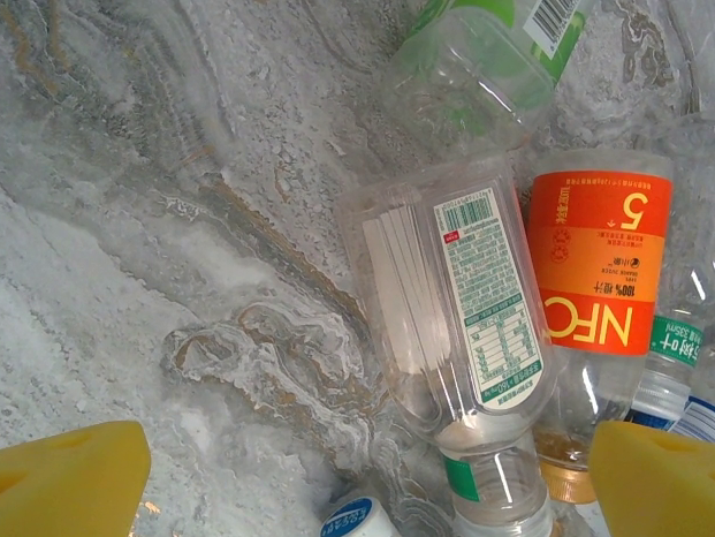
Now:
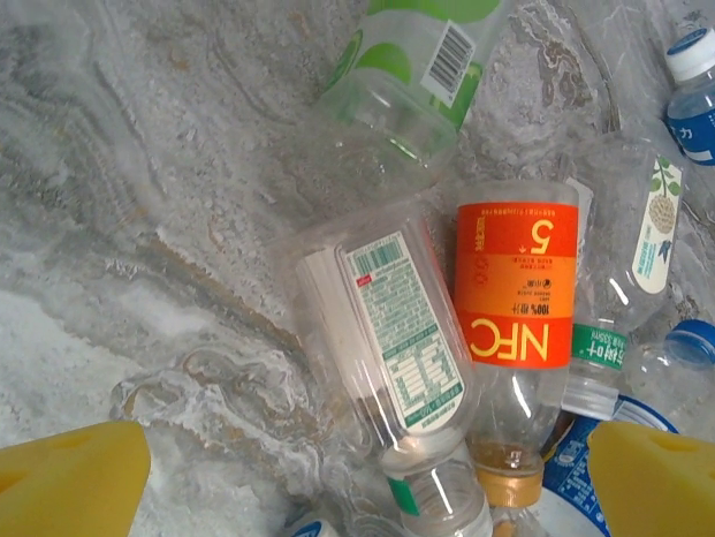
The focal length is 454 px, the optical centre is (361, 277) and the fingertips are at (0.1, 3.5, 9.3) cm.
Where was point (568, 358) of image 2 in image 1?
[647, 347]
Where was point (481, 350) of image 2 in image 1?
[555, 331]
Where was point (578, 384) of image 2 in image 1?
[648, 378]
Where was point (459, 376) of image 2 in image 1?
[539, 353]
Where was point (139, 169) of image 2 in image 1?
[209, 105]
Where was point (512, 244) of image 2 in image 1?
[600, 218]
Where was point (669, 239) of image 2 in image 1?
out of view
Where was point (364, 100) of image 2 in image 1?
[460, 41]
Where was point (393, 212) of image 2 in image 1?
[483, 167]
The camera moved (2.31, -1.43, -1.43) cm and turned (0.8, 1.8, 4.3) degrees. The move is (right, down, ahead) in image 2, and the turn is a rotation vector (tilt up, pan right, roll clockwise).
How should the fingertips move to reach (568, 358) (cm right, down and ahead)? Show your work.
In image 1: (647, 347)
Lens distortion: small
Without the rotation = (647, 347) rotated by (-0.8, -1.8, -4.3) degrees = (633, 331)
Disparity in x = 633 - 568 = 65 px
Pixels from centre = 633 - 361 = 272 px
Depth = (focal length * move right - pixels from centre * move ahead) / disparity = (454 * 2.31 - 272 * (-1.43)) / 65 = (1048.74 - (-388.96)) / 65 = 1437.7 / 65 = 22.1 cm
Right of the camera = (x - centre x) * depth / focal length = (568 - 361) * 22.1 / 454 = 10.1 cm
Down from the camera = (y - centre y) * depth / focal length = (358 - 277) * 22.1 / 454 = 3.9 cm
From the fingertips = (right, down, depth) - fingertips = (10.1, 3.9, 22.1) - (0.1, 3.5, 9.3) = (10.0, 0.4, 12.8) cm
Between the fingers? no
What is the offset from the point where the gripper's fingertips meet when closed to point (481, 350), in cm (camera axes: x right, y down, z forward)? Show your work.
In image 1: (555, 331)
Lens distortion: small
Without the rotation = (555, 331) rotated by (-0.8, -1.8, -4.3) degrees = (542, 323)
Disparity in x = 542 - 481 = 61 px
Pixels from centre = 542 - 361 = 181 px
Depth = (focal length * move right - pixels from centre * move ahead) / disparity = (454 * 2.31 - 181 * (-1.43)) / 61 = (1048.74 - (-258.83)) / 61 = 1307.57 / 61 = 21.4 cm
Right of the camera = (x - centre x) * depth / focal length = (481 - 361) * 21.4 / 454 = 5.7 cm
Down from the camera = (y - centre y) * depth / focal length = (350 - 277) * 21.4 / 454 = 3.4 cm
From the fingertips = (right, down, depth) - fingertips = (5.7, 3.4, 21.4) - (0.1, 3.5, 9.3) = (5.6, -0.1, 12.1) cm
Between the fingers? no
